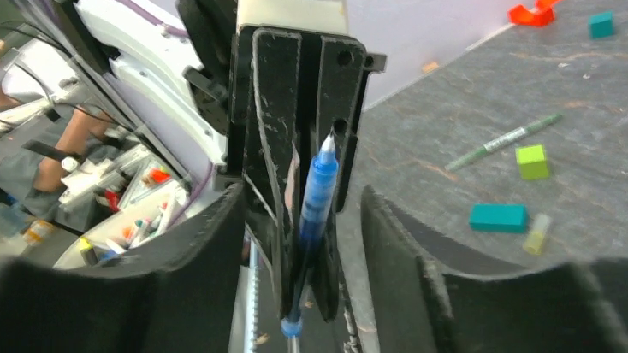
> Suppose a robot drags the teal block at (494, 218) a little to the left. Relative to the image, is that away from the centre or toward the centre? Format: JSON
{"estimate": "toward the centre"}
> Which way would a fan aimed from the pale green pen at (534, 126) at the blue pen at (325, 164) push the air, right or left as seen by the camera? Format: JSON
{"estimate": "left"}
> After a quarter turn clockwise of the image, which of the blue pen at (325, 164) or the teal block at (494, 218) lies closer to the left edge? Format: JSON
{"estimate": "the teal block"}
> To push the teal block at (494, 218) off the nearer of the photo's left and right edges, which side of it do I poke, right or left? Format: JSON
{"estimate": "left"}
> With depth measured from the camera, does `depth(the blue pen at (325, 164)) > depth(the pale green pen at (534, 126))` hold? Format: JSON
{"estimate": "no"}
> If the pale green pen at (534, 126) slid steadily leftward across the picture while the blue pen at (325, 164) stayed put, would their side-to-side gap shrink at first? Format: JSON
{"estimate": "yes"}
